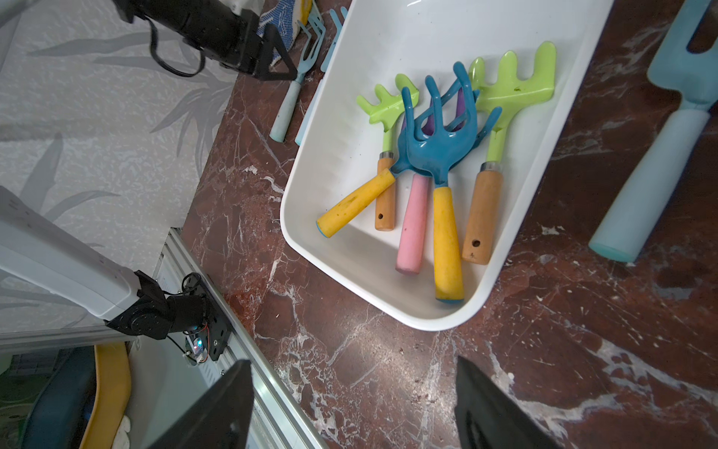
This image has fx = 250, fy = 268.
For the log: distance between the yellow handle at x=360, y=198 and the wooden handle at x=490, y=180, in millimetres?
127
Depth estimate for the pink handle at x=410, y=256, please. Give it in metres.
0.258
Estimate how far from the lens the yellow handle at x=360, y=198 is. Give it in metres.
0.280
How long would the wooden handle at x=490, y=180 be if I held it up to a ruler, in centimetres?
8.0
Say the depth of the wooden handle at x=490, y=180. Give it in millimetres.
229
